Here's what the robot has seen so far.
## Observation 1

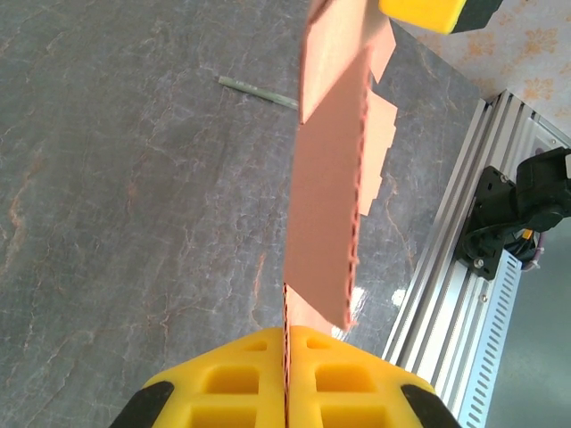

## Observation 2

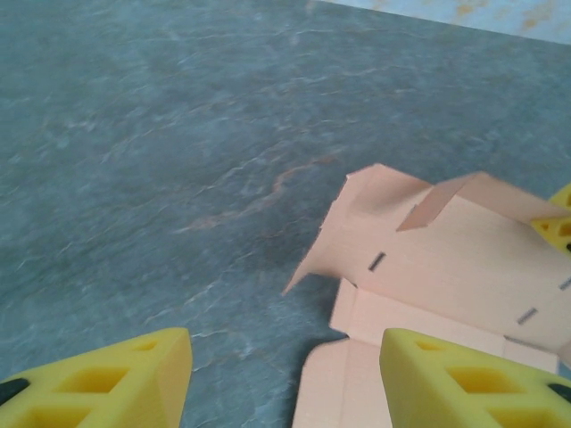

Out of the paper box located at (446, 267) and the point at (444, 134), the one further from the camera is the point at (444, 134).
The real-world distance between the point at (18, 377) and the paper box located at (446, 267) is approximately 27 centimeters.
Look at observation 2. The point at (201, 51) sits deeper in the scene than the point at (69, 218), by 11 centimeters.
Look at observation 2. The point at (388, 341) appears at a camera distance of 9 centimeters.
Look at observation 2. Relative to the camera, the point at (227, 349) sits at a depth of 24 centimeters.
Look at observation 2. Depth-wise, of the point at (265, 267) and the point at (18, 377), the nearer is the point at (18, 377).
